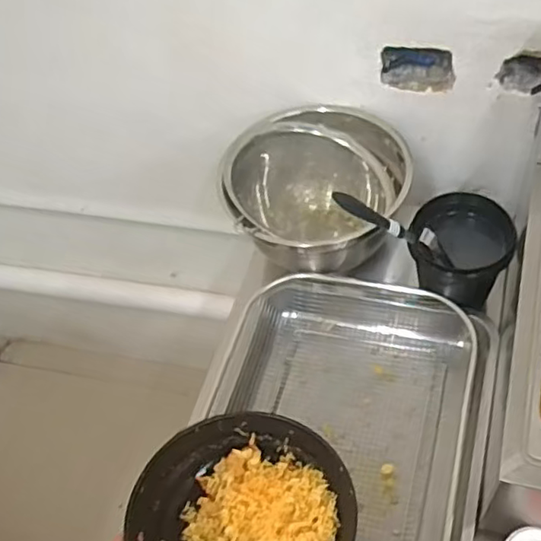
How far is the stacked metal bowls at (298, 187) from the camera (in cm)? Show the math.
Endpoints: (218, 184), (411, 184)
True size ~ 24.2 cm
Size in pixels = 411 - 218 = 193 px
Focal length ~ 610 px
Distance from the camera = focal length * true size / size in pixels = 610 * 24.2 / 193 = 76.5 cm
